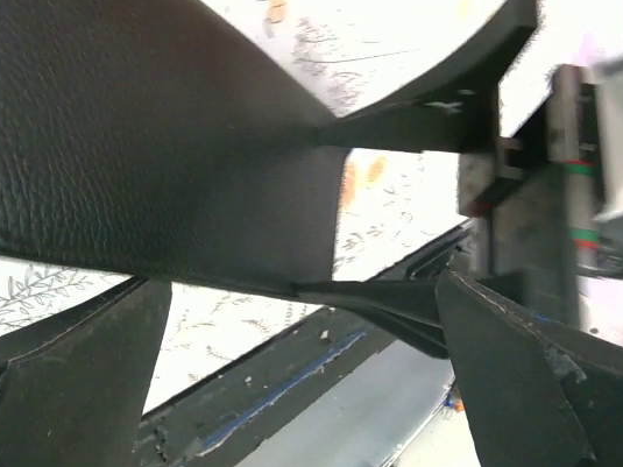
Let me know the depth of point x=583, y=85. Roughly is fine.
6 inches.
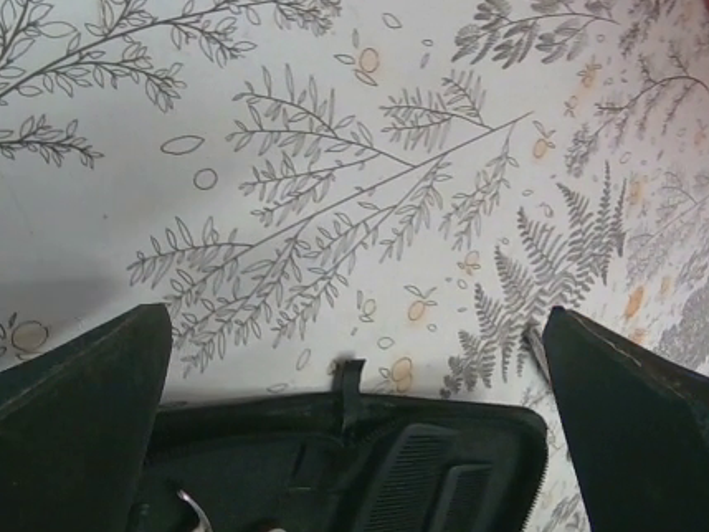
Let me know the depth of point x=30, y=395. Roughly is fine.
4 inches.
